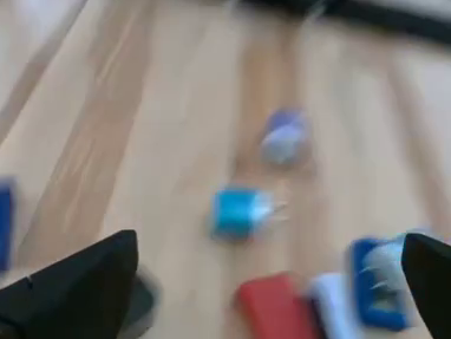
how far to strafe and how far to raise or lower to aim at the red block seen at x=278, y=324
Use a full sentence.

Centering the claw on the red block seen at x=278, y=324 means moving it 0.6 inches to the right and 4.2 inches down.

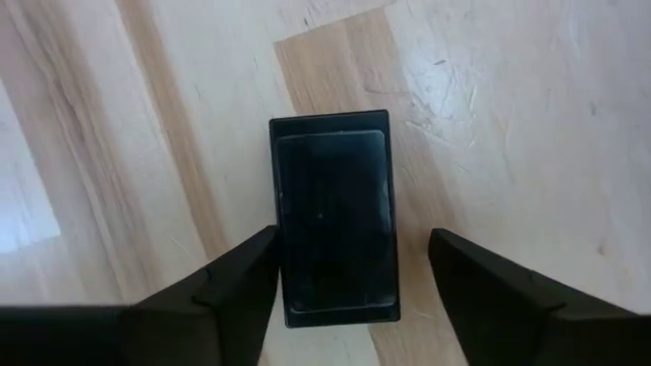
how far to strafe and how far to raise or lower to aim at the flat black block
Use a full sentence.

Centering the claw on the flat black block means moving it 0.3 inches to the left and 0.8 inches up.

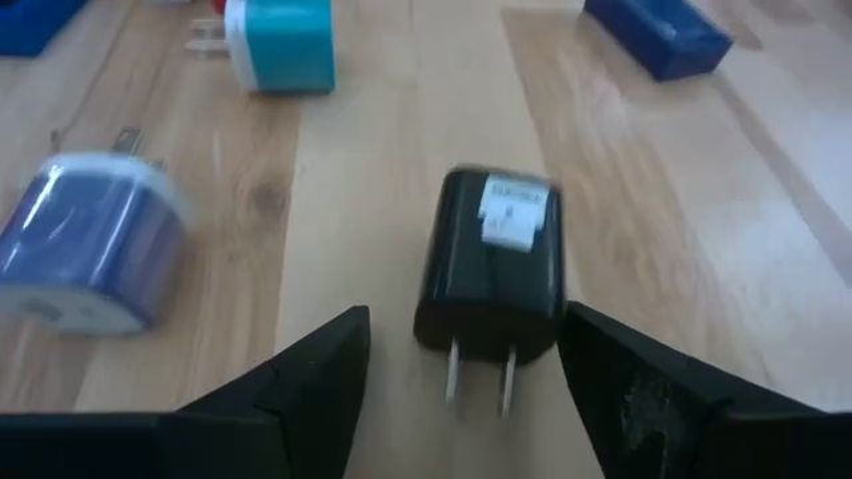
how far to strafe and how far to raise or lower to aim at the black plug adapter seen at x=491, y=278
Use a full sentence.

Centering the claw on the black plug adapter seen at x=491, y=278 means moving it 0.1 inches to the right and 0.7 inches up.

